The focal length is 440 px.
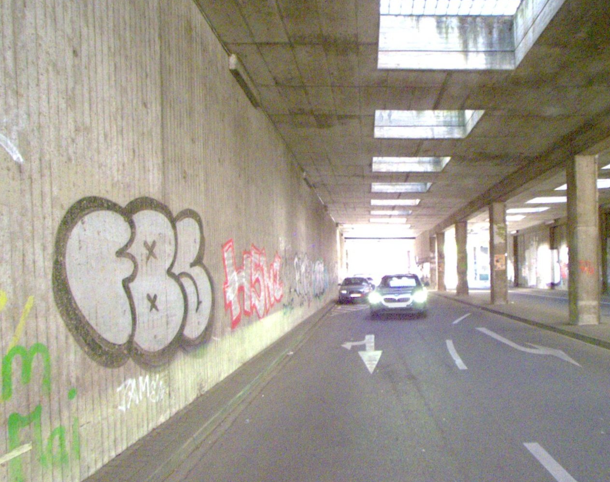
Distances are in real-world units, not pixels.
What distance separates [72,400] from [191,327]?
205 centimetres

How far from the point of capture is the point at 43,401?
3.09 meters

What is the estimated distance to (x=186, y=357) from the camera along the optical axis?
5.26 metres

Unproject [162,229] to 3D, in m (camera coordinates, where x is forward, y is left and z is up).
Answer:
(4.93, 1.43, 0.10)

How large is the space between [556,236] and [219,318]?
2967cm

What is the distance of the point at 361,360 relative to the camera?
8274 millimetres

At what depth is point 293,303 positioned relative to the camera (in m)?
12.5

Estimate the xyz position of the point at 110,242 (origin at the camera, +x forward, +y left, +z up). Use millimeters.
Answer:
(3954, 1557, -36)

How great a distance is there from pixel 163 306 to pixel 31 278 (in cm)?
179

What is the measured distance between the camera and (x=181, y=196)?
541 cm

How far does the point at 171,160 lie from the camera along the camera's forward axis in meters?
5.19

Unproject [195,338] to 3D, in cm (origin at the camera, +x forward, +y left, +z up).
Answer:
(557, 128, -121)

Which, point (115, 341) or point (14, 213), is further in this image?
point (115, 341)

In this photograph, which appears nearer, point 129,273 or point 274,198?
point 129,273

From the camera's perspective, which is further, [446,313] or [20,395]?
[446,313]

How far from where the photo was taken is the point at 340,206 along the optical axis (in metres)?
22.3

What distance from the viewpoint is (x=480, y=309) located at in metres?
16.2

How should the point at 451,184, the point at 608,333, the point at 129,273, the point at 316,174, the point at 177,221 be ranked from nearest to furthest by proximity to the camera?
the point at 129,273 < the point at 177,221 < the point at 608,333 < the point at 316,174 < the point at 451,184

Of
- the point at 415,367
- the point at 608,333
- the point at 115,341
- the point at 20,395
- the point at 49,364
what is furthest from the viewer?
the point at 608,333

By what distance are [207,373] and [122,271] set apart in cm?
232

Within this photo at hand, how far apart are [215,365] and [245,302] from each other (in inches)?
66.0

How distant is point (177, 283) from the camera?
5139mm

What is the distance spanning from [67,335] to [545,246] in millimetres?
34143
